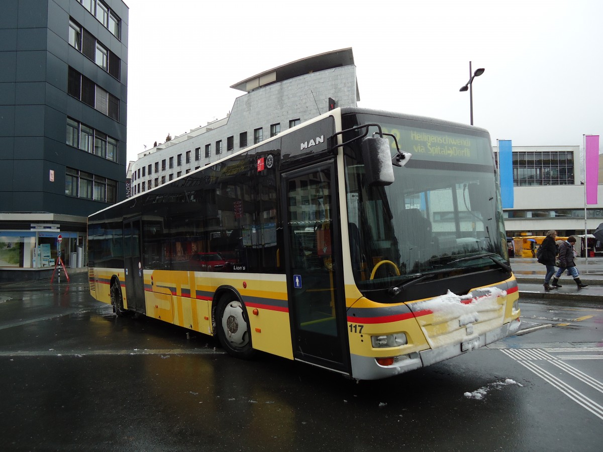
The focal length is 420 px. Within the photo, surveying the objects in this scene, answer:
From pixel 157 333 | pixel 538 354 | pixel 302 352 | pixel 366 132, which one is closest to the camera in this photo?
pixel 366 132

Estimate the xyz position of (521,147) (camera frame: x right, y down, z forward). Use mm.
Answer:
(32511, -11630, 61875)

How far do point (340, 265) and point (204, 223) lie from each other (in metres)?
3.35

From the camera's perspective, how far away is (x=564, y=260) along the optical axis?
40.7 ft

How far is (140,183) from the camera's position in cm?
7325

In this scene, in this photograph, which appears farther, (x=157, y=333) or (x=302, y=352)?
(x=157, y=333)

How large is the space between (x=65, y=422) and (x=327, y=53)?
42.9 metres

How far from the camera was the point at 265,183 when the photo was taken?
545 centimetres

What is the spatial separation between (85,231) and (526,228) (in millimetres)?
53236

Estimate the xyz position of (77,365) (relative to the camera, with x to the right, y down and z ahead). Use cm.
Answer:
(-340, 212, 635)

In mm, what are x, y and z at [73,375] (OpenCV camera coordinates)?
(-3181, 2087, 5840)

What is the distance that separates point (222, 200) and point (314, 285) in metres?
2.53

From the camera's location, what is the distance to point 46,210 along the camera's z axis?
2662 centimetres

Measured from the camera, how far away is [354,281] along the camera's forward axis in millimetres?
4094

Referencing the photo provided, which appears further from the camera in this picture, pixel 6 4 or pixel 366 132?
pixel 6 4

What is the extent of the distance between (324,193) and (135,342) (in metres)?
5.52

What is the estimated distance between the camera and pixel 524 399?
4375 mm

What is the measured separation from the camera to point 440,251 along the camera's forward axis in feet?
14.5

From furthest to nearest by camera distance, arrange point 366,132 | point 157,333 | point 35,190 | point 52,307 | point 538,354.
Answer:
point 35,190 → point 52,307 → point 157,333 → point 538,354 → point 366,132

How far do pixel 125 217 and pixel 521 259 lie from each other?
102 feet

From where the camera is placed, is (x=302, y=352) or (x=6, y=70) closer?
(x=302, y=352)

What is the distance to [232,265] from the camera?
6168mm

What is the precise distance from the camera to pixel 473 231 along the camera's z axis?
4750 millimetres
